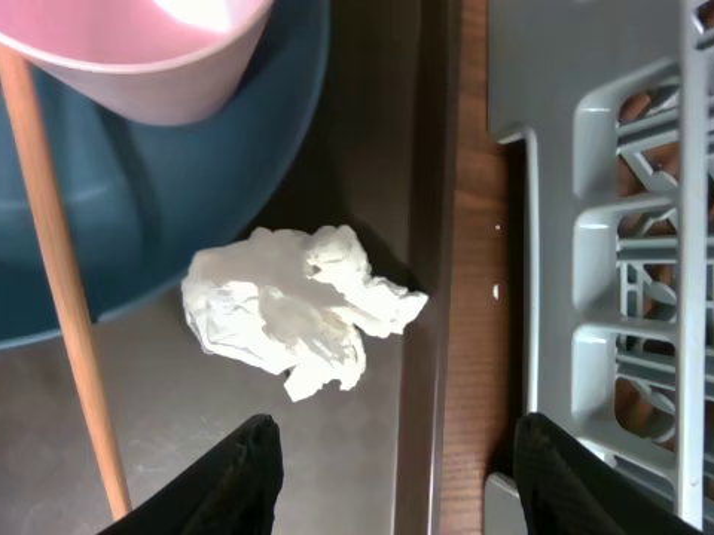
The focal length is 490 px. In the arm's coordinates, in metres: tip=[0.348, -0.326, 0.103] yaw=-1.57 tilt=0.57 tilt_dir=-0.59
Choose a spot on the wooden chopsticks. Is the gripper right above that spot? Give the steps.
Wooden chopsticks: at (60, 297)
Where the gripper would land: (316, 366)
Gap right in the picture ≈ -0.070 m
Gap up in the picture ≈ 0.025 m
Picture right, in the arm's axes = (cos(yaw), sin(yaw)) = (cos(-1.57), sin(-1.57)) = (0.001, -1.000)
Picture up, in the arm's axes = (-sin(yaw), cos(yaw)) = (1.000, 0.001)
Move = gap right × picture right + gap up × picture up = -0.070 × (0.001, -1.000) + 0.025 × (1.000, 0.001) = (0.025, 0.070) m
New position = tip + move = (0.348, -0.326) + (0.025, 0.070) = (0.373, -0.256) m
Length of the move = √(0.025² + 0.070²) = 0.074 m
Lined up (within 0.02 m)? 0.074 ≥ 0.02, so no
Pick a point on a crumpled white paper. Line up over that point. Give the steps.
Crumpled white paper: at (298, 311)
Where the gripper would land: (316, 366)
Gap right in the picture ≈ -0.008 m
Gap up in the picture ≈ 0.020 m
Picture right, in the arm's axes = (cos(yaw), sin(yaw)) = (cos(-1.57), sin(-1.57)) = (0.001, -1.000)
Picture up, in the arm's axes = (-sin(yaw), cos(yaw)) = (1.000, 0.001)
Move = gap right × picture right + gap up × picture up = -0.008 × (0.001, -1.000) + 0.020 × (1.000, 0.001) = (0.020, 0.008) m
New position = tip + move = (0.348, -0.326) + (0.020, 0.008) = (0.368, -0.318) m
Length of the move = √(0.020² + 0.008²) = 0.022 m
Lined up before the move (within 0.02 m)? 0.022 ≥ 0.02, so no
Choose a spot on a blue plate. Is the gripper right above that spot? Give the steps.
Blue plate: at (211, 208)
Where the gripper would land: (316, 366)
Gap right in the picture ≈ -0.034 m
Gap up in the picture ≈ 0.053 m
Picture right, in the arm's axes = (cos(yaw), sin(yaw)) = (cos(-1.57), sin(-1.57)) = (0.001, -1.000)
Picture up, in the arm's axes = (-sin(yaw), cos(yaw)) = (1.000, 0.001)
Move = gap right × picture right + gap up × picture up = -0.034 × (0.001, -1.000) + 0.053 × (1.000, 0.001) = (0.053, 0.034) m
New position = tip + move = (0.348, -0.326) + (0.053, 0.034) = (0.401, -0.292) m
Length of the move = √(0.053² + 0.034²) = 0.063 m
Lined up (within 0.02 m)? 0.063 ≥ 0.02, so no
